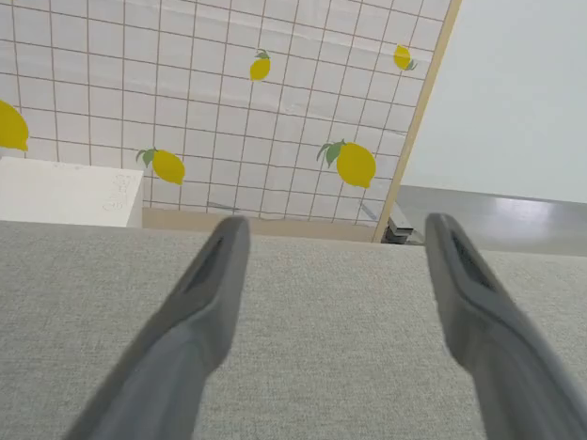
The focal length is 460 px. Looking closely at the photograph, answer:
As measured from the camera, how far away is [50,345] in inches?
8.91

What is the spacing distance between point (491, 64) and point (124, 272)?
3.123 feet

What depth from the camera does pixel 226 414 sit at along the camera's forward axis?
0.210 meters

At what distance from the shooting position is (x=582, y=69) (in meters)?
1.012

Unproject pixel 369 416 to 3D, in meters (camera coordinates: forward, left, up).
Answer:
(0.220, -0.036, -0.093)

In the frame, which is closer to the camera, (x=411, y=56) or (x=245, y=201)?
(x=411, y=56)

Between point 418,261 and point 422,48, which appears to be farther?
point 422,48

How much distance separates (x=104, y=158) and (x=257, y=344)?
2.116 ft

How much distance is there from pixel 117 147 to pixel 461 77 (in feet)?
2.364

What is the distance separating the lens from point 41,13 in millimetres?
654

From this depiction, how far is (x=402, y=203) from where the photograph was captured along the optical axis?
116.8cm

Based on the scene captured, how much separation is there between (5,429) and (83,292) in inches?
3.35

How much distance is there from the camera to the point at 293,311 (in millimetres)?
277

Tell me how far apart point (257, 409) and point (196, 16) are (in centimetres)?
62.6

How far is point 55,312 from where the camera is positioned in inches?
9.66

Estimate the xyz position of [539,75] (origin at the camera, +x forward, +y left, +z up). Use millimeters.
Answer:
(1007, -562, 332)

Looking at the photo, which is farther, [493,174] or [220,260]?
[493,174]

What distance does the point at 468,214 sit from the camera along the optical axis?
1.188 metres

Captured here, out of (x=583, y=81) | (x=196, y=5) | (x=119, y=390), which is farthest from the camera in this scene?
(x=583, y=81)

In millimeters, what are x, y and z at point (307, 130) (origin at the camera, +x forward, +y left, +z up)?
(809, -23, 161)

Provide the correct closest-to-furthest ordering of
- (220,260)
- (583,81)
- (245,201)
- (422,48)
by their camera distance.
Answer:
(220,260), (422,48), (245,201), (583,81)

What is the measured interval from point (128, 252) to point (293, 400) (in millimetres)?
149

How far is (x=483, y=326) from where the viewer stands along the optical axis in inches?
3.10
